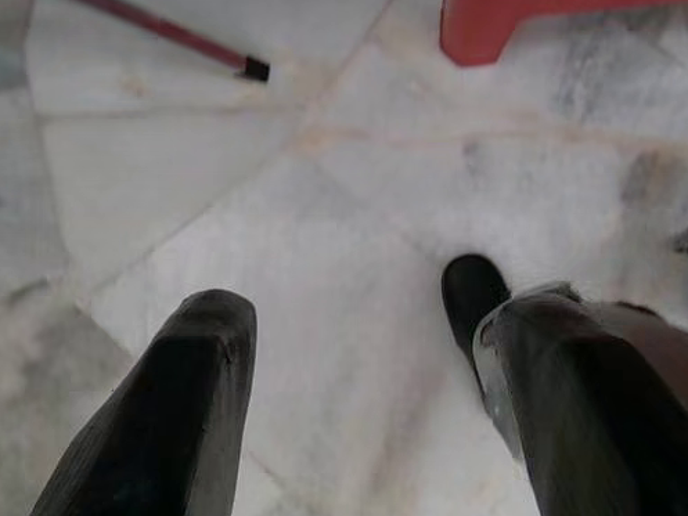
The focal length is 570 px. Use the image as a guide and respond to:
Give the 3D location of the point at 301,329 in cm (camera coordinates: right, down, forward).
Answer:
(-4.9, 8.4, 65.1)

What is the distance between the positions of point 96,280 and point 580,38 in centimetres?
62.0

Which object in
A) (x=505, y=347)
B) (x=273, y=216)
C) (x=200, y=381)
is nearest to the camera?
(x=200, y=381)

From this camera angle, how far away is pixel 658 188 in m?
0.61

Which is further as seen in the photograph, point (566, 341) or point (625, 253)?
point (625, 253)

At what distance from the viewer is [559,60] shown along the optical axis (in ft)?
2.02

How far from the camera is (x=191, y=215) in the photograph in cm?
66.7

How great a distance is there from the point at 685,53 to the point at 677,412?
0.67m

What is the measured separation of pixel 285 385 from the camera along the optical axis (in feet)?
2.14

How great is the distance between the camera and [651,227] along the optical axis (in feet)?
2.00

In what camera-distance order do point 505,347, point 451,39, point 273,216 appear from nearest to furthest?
point 505,347 < point 451,39 < point 273,216

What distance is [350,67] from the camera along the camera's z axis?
0.64 metres

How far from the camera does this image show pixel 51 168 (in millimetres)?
692

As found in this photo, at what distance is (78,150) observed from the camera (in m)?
0.69

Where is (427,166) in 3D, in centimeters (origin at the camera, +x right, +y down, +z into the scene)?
(9.3, -10.1, 63.3)

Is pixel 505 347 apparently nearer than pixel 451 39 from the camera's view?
Yes

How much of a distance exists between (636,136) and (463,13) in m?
0.24

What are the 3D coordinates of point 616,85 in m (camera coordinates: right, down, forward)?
(0.293, -0.185, 0.612)

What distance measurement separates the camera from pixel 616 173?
0.61 metres

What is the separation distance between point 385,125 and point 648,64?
0.935ft

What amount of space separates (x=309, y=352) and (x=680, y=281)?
0.41 metres

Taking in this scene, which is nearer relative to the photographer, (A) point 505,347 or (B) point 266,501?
(A) point 505,347
